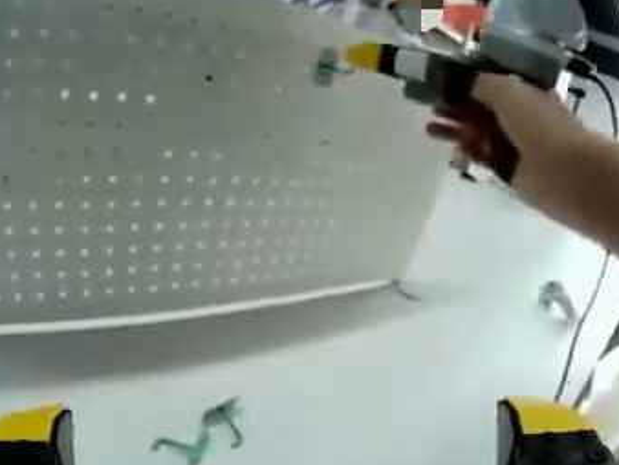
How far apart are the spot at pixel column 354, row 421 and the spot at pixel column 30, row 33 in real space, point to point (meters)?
around 0.468 meters
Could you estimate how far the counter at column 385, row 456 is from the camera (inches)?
around 13.2 inches
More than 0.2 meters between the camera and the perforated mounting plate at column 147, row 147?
yes
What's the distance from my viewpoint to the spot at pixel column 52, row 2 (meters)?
around 0.215 meters
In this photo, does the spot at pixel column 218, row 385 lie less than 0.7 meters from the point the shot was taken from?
yes
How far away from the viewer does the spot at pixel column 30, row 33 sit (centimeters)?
around 21.7 centimeters
